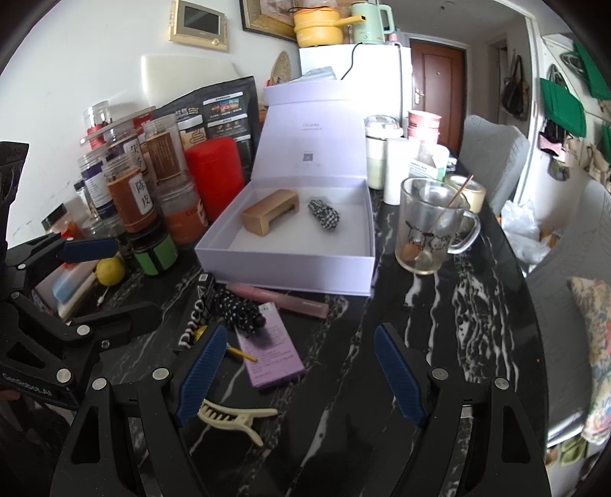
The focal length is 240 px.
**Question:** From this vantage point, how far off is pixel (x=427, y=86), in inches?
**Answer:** 96.7

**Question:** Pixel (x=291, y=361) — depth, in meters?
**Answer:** 0.204

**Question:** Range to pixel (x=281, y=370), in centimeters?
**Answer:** 19.8

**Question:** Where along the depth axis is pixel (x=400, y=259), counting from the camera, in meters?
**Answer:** 0.299

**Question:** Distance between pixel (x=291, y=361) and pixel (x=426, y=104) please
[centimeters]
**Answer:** 402.2

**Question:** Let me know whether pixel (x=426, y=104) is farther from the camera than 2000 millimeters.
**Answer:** Yes

